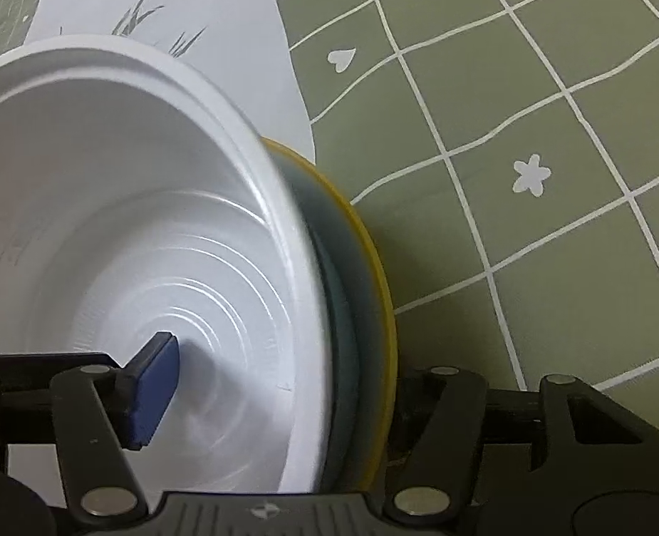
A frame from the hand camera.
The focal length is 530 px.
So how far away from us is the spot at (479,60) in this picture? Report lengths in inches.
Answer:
7.1in
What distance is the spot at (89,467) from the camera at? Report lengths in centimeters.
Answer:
6.1cm
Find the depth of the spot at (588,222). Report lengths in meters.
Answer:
0.144m
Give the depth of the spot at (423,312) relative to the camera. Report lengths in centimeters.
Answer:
16.2cm
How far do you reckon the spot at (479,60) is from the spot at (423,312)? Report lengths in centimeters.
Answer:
9.4cm
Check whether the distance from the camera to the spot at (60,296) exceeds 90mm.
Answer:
yes
